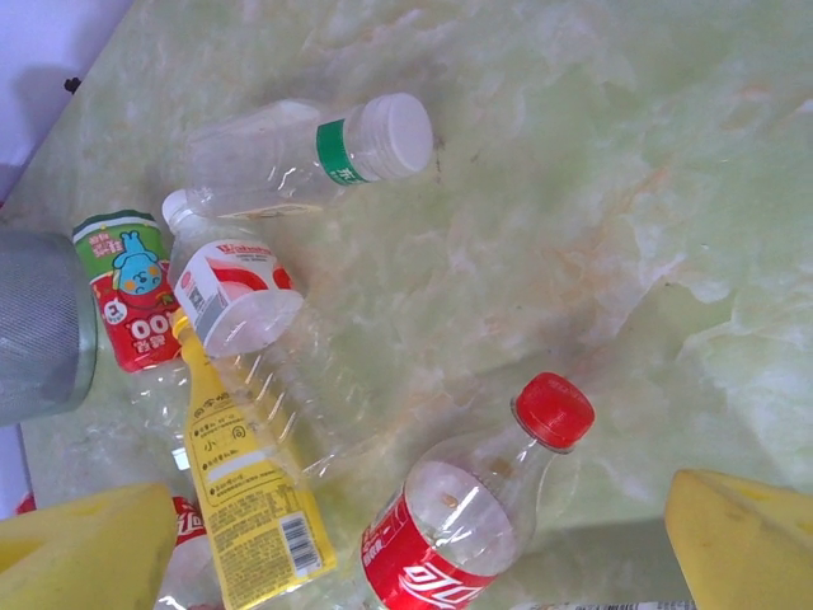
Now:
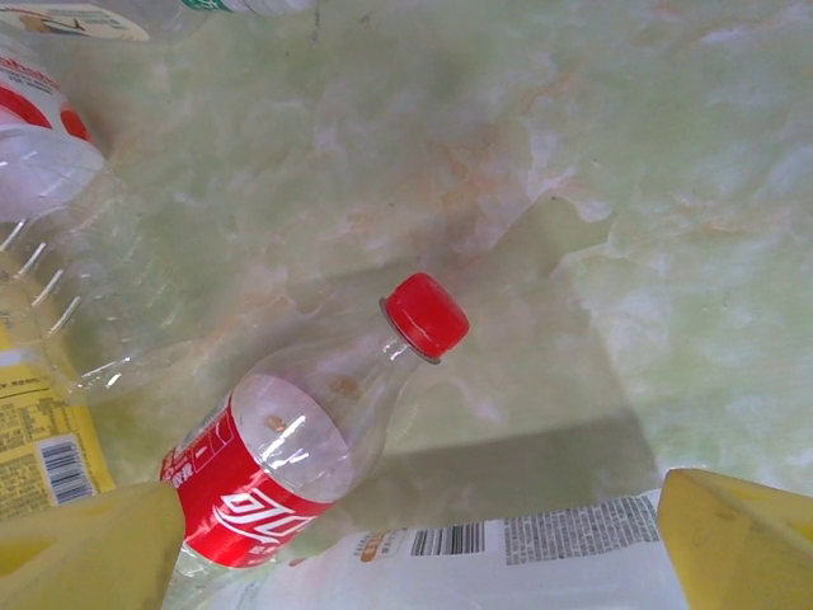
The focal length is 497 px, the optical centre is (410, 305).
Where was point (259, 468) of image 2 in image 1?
[428, 546]
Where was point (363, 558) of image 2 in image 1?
out of view
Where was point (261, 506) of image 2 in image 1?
[434, 577]
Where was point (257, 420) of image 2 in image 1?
[424, 505]
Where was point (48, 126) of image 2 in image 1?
[266, 287]
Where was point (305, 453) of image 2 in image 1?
[469, 530]
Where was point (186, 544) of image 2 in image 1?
[382, 605]
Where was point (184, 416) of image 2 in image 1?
[379, 493]
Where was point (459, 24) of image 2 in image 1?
[553, 146]
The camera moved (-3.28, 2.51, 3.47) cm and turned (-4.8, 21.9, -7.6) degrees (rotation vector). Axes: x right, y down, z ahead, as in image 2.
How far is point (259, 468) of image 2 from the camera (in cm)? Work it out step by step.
Same point in image 1: (428, 546)
Lens distortion: small
Without the rotation = (428, 546) rotated by (4.8, -21.9, 7.6) degrees = (203, 499)
Disparity in x = 203 - 259 = -56 px
Pixels from centre = 203 - 410 = -207 px
Depth = (focal length * move right - pixels from centre * move ahead) / disparity = (497 * (-3.28) - (-207) * 3.47) / (-56) = (-1630.16 - (-718.29)) / (-56) = -911.87 / (-56) = 16.3 cm
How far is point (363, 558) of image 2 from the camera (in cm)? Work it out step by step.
Same point in image 1: out of view, so can't triangulate
Depth by eye: about 18.8 cm
